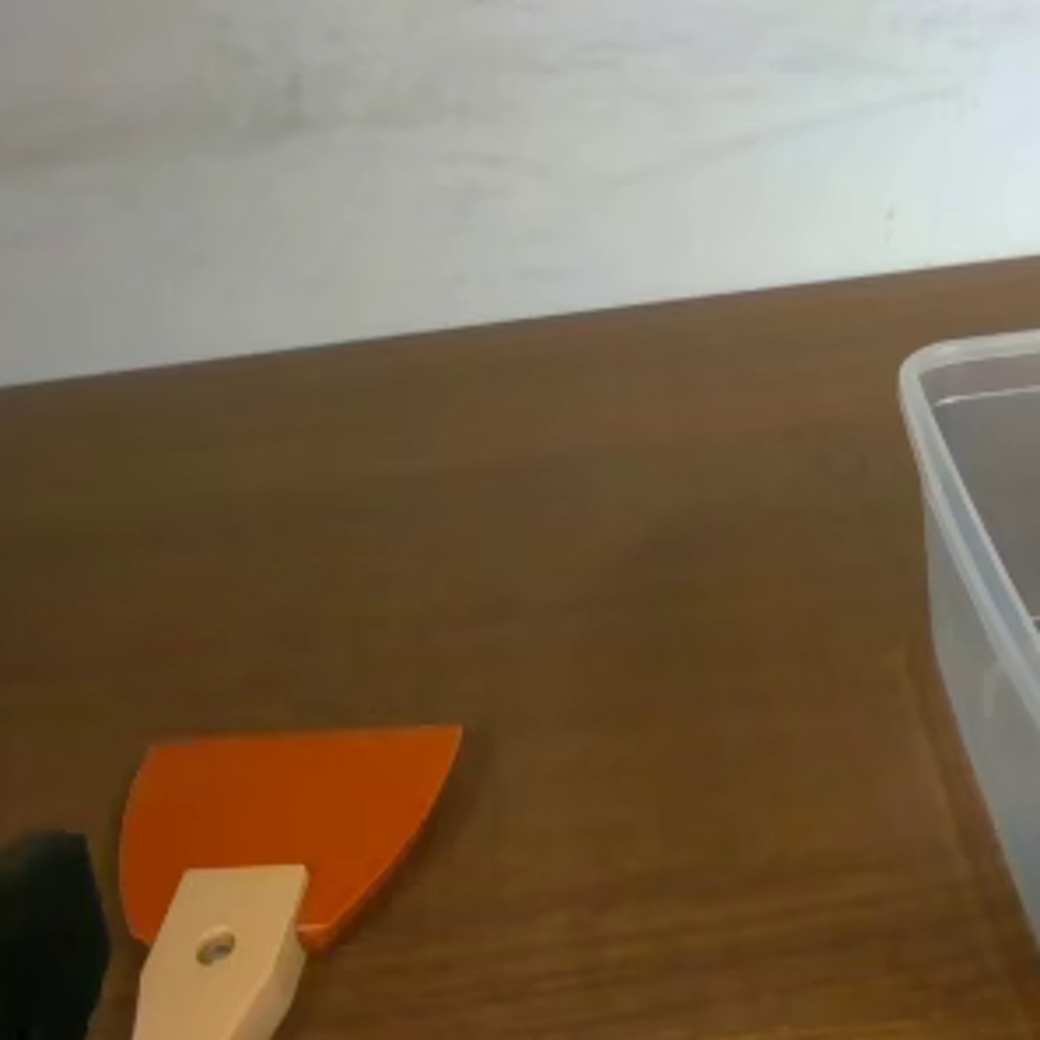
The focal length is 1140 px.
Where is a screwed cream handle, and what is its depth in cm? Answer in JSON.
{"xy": [218, 975], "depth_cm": 27.0}
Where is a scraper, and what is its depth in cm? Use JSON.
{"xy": [274, 817], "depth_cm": 31.3}
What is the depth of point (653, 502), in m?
0.453
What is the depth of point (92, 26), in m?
0.541
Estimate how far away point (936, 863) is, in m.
0.294
